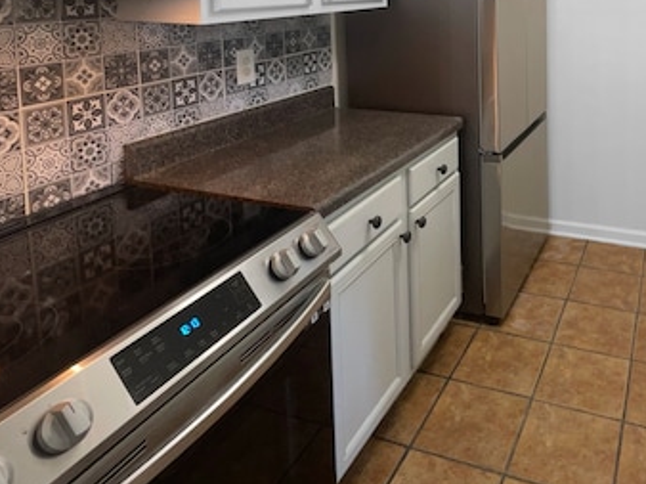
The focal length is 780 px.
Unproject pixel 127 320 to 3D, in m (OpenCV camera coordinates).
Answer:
(-0.29, 0.11, 1.16)

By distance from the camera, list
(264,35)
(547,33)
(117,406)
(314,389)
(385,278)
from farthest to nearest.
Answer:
1. (547,33)
2. (264,35)
3. (385,278)
4. (314,389)
5. (117,406)

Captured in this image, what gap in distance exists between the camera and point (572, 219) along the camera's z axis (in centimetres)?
409

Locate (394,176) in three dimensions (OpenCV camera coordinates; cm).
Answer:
(21, -19, 223)

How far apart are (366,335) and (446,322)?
779 mm

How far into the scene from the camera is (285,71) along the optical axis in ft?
9.09

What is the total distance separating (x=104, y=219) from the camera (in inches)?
68.1

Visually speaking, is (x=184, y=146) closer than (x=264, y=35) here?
Yes

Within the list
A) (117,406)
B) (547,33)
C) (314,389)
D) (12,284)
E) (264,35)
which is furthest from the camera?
(547,33)

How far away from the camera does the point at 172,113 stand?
2.20m

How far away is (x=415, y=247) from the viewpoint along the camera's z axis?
2.44 m

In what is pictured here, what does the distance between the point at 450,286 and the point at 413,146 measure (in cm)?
69

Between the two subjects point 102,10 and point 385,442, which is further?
point 385,442

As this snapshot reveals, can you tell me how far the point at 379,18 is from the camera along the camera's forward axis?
9.69 feet

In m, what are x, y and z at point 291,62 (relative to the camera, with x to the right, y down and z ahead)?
(-0.11, -0.65, 2.80)

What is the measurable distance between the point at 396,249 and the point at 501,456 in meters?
0.67

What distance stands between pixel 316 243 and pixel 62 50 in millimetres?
763

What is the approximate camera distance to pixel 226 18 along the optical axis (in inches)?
74.8

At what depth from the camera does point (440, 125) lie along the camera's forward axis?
106 inches

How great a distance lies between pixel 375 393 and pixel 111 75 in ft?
3.61

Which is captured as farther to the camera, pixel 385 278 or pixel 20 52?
pixel 385 278

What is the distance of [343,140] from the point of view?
8.01ft

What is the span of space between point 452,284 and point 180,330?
1.80 metres
